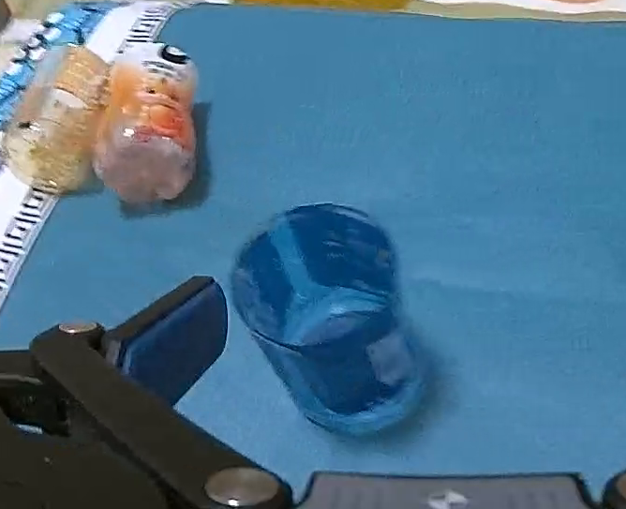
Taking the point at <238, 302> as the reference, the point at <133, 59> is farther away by 142 millimetres.
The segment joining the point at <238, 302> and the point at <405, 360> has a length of 72 millimetres.
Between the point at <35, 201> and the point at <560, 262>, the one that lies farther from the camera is the point at <35, 201>.
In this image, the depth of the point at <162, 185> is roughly 395 millimetres.
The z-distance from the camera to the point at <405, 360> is 283 millimetres.
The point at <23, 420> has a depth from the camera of 93 millimetres.
